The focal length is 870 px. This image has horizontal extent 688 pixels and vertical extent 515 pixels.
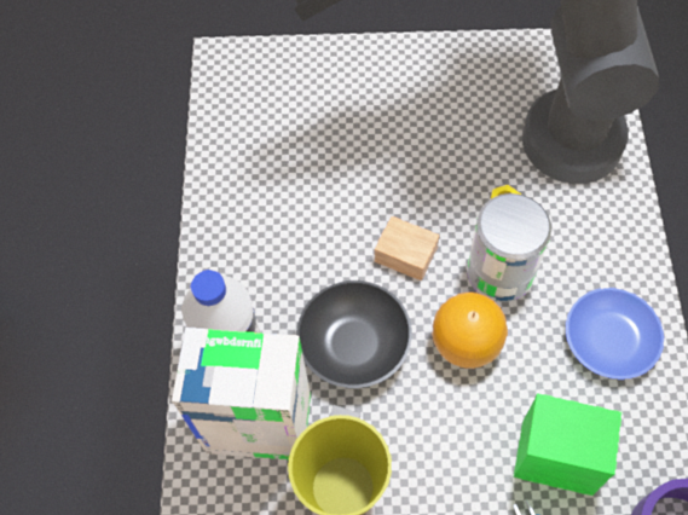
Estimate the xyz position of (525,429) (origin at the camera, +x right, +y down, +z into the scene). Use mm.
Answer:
(173, 164, 827)

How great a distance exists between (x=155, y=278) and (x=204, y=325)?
1.159 metres

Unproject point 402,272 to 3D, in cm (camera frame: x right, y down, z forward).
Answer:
(6.3, 1.6, 95.0)

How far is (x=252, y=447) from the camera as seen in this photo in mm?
832

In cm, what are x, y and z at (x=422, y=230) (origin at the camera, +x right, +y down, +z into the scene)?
(8.5, -2.9, 94.1)

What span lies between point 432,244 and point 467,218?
0.239ft

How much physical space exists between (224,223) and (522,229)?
1.113 ft

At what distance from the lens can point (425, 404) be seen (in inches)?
34.81

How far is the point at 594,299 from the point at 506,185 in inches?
6.42

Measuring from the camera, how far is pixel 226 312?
2.612ft

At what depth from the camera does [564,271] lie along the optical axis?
94.7 centimetres

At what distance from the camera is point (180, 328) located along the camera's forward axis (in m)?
0.930

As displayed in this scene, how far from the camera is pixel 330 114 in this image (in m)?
1.051

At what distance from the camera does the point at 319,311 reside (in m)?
0.916

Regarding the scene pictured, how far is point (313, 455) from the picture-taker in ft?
2.697

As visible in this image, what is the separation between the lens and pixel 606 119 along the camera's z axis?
35.38 inches
